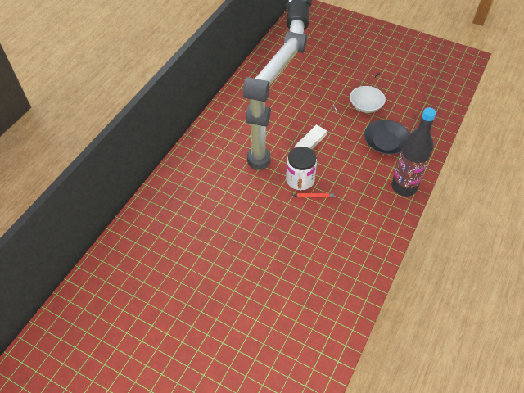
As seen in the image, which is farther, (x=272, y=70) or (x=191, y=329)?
(x=272, y=70)

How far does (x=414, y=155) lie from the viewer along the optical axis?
1.422m

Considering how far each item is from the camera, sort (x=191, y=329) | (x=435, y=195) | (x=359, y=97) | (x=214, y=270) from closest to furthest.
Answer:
(x=191, y=329)
(x=214, y=270)
(x=359, y=97)
(x=435, y=195)

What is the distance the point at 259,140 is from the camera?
1.534m

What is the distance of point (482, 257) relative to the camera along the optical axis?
2.370 meters

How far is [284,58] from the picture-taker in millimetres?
1485

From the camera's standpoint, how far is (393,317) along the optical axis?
7.252 ft

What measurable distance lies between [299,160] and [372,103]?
0.425m

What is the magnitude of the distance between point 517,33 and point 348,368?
2749 millimetres

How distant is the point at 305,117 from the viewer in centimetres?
174.9

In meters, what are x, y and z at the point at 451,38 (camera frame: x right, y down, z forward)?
(1.123, -0.934, 3.236)

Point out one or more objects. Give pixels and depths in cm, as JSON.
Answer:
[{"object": "marker", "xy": [313, 195], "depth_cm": 155.5}, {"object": "bottle", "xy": [414, 156], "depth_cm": 142.6}]

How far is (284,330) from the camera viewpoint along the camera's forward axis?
1330mm

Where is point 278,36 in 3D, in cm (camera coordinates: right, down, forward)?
(6.1, -58.3, 198.8)

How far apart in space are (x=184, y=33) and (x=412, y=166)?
221.0 centimetres

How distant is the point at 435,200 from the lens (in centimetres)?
255.0

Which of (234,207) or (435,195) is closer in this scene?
(234,207)

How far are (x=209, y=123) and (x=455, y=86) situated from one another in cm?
83.3
